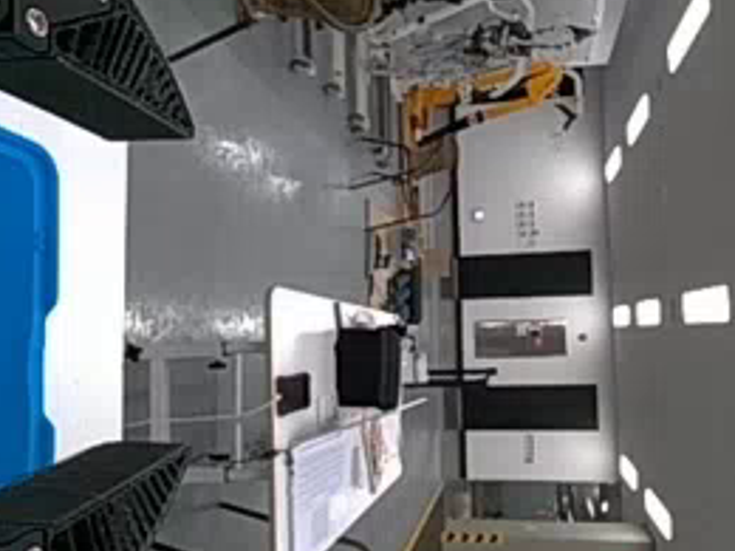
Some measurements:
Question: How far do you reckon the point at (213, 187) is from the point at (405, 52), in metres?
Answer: 2.62 m

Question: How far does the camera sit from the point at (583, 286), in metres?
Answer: 8.58 m

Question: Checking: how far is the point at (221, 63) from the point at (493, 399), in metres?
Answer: 7.22 m

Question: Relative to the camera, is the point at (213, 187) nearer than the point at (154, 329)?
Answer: no

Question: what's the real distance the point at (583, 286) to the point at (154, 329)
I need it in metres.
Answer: 7.55 m

